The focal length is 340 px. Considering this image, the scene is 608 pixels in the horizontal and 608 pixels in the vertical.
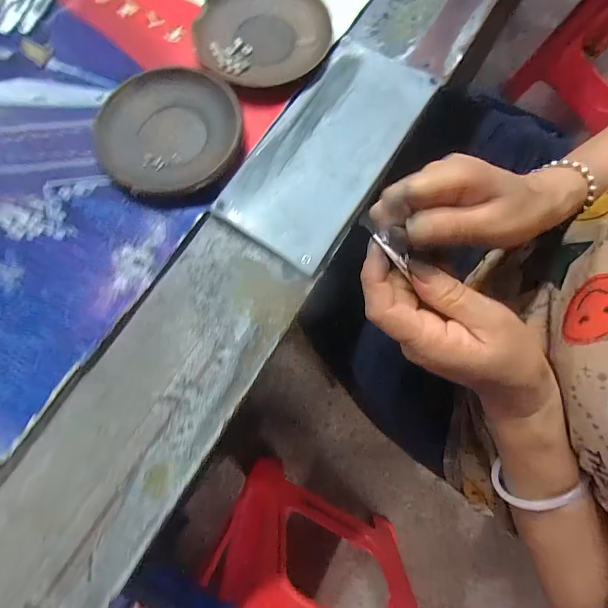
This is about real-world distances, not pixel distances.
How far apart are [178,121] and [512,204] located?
0.255m

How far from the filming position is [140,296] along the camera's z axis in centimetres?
25.1

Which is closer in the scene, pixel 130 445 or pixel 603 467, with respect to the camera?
pixel 603 467

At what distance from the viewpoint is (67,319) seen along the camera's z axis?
0.249 m

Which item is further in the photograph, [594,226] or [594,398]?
[594,226]

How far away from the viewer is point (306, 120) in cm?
27.8

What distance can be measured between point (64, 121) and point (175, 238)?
0.149 metres

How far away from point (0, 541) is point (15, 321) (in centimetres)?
14.3

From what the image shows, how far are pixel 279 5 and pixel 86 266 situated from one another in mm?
279

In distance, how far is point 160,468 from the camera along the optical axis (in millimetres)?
227

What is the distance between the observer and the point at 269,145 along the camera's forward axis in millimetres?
271

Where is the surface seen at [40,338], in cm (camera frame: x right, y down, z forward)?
(-18.9, 2.5, 24.5)

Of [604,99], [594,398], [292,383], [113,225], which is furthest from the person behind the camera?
[604,99]

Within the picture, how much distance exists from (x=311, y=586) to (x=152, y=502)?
73.1 cm

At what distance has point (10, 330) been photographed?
0.247 metres

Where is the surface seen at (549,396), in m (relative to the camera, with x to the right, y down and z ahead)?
(0.148, 0.056, 0.207)

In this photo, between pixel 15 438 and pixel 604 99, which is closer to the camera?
pixel 15 438

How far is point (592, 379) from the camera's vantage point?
0.630 feet

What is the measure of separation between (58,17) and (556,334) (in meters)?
0.488

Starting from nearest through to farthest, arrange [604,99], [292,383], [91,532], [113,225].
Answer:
[91,532] < [113,225] < [292,383] < [604,99]

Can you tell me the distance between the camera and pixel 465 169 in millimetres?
201

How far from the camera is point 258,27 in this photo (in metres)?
0.299

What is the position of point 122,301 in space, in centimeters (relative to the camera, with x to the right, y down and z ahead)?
(-13.3, -0.2, 25.1)
